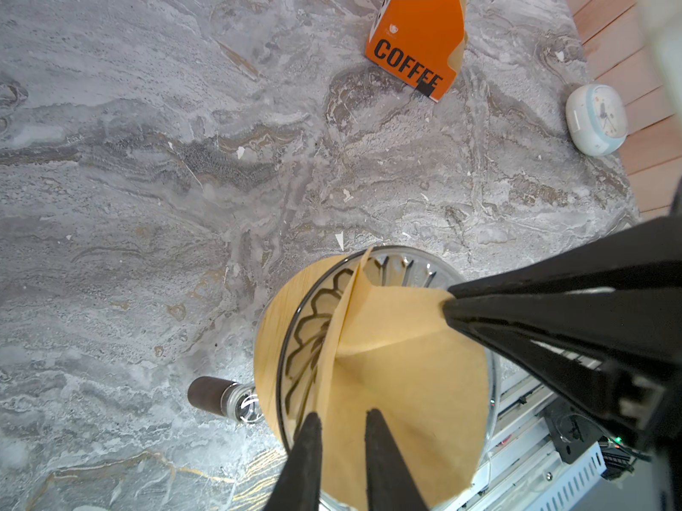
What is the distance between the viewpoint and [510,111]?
431 mm

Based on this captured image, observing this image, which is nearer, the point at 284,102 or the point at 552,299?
the point at 552,299

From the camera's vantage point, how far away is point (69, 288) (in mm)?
235

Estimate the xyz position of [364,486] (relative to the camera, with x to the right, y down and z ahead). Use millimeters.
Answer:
(10, 94, 122)

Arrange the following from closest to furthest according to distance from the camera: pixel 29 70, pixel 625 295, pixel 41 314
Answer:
pixel 625 295
pixel 41 314
pixel 29 70

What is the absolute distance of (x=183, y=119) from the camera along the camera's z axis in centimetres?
28.3

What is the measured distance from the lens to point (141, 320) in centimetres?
24.8

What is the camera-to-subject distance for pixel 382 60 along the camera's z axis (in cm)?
35.5

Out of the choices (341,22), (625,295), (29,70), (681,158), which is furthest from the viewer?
(681,158)

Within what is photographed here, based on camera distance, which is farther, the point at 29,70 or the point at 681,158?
the point at 681,158

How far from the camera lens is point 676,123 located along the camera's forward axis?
0.481 metres

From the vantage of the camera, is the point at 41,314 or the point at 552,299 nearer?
the point at 552,299

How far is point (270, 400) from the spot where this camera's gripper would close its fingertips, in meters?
0.078

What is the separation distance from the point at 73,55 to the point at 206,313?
0.810 feet

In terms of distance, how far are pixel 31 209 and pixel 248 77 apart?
0.730 feet

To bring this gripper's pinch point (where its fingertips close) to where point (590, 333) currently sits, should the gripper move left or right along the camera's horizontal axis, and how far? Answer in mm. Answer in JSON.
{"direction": "right", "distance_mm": 77}

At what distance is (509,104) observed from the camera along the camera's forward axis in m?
0.433

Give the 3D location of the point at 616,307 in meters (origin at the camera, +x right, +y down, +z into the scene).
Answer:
(0.085, 0.015, 0.087)

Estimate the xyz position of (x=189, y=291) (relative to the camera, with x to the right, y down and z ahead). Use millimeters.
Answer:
(-139, 31, 262)

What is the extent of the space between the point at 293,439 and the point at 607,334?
12.2cm

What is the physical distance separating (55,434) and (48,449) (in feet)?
0.033

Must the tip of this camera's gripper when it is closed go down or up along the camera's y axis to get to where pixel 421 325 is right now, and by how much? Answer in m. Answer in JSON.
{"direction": "up", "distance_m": 0.019}

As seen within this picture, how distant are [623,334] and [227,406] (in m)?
0.187

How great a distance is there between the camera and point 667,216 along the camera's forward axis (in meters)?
0.094

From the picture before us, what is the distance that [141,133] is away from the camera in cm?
26.9

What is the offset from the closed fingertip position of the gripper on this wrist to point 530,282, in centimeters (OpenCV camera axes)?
(7.6, -4.3, 2.1)

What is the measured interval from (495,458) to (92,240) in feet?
1.556
